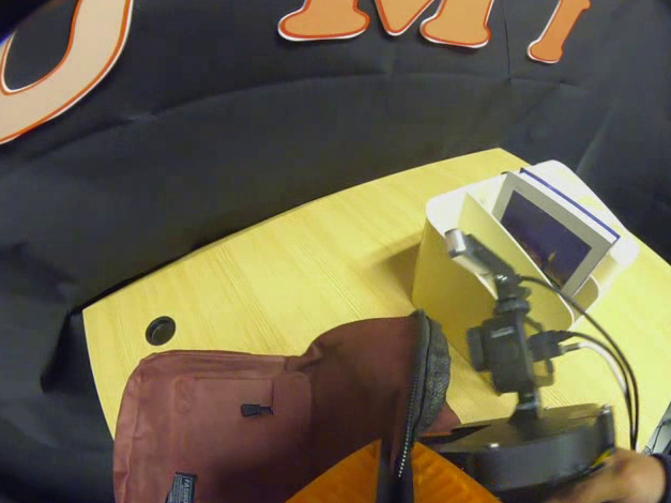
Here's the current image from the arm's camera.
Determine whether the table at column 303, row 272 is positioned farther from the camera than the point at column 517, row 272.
yes
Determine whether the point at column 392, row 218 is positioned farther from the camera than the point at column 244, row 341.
yes
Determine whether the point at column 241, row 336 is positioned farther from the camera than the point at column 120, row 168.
yes
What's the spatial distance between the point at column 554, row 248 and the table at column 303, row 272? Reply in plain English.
I get 0.348 m.
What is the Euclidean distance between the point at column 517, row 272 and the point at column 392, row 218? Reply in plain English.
Roughly 0.300 m in a straight line.
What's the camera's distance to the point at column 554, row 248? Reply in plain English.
About 0.330 m.
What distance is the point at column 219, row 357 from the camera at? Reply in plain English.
The camera is 0.344 m from the point at column 219, row 357.
